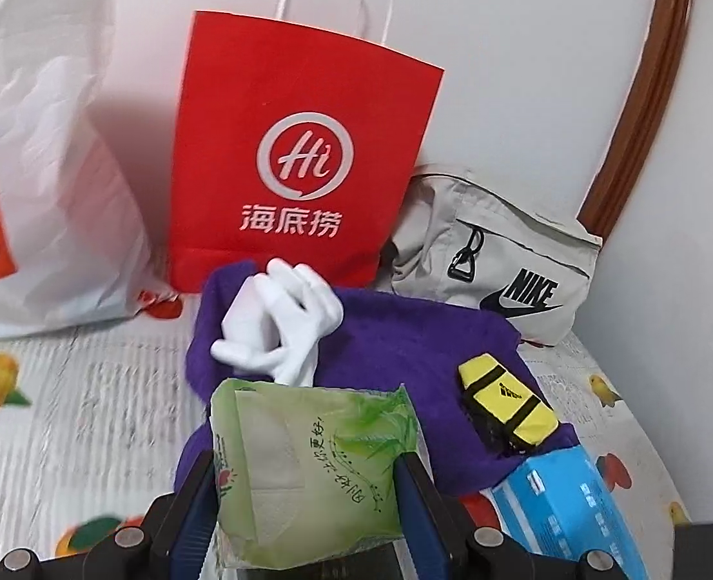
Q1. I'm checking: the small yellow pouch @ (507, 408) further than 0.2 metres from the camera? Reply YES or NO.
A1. YES

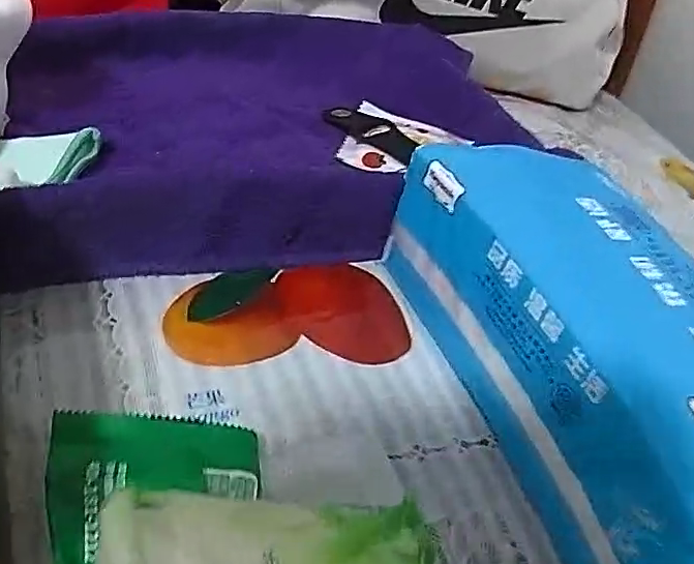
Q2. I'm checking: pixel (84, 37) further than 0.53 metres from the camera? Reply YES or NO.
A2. NO

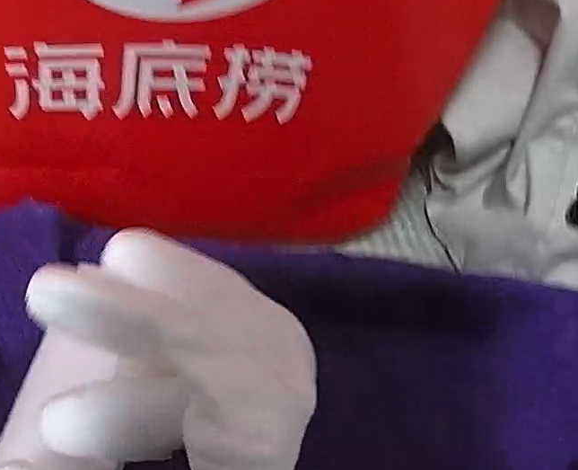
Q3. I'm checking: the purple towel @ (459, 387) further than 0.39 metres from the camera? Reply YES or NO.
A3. NO

